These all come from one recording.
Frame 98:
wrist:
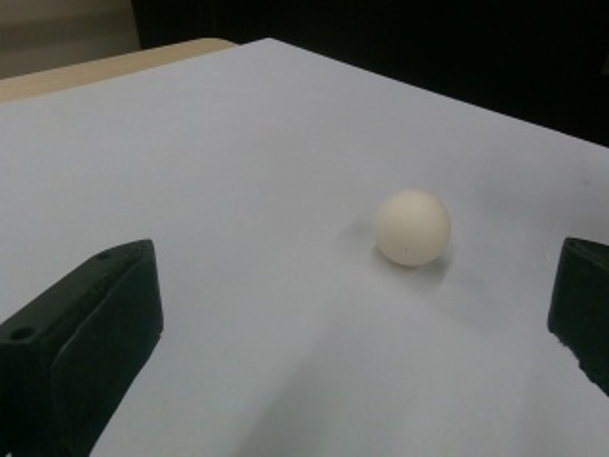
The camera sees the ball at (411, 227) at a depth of 20.6 cm.
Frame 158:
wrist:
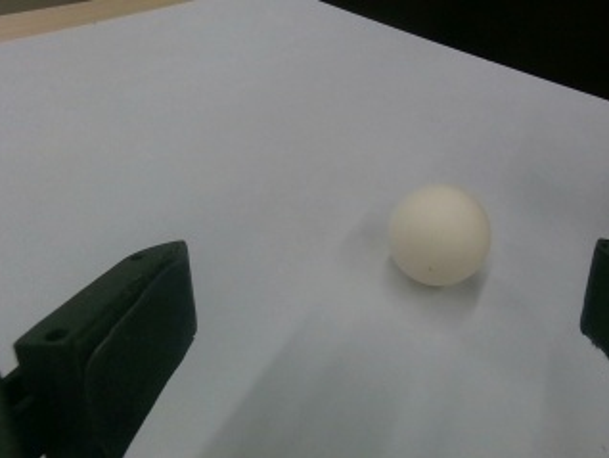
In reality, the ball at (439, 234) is 3.8 cm wide.
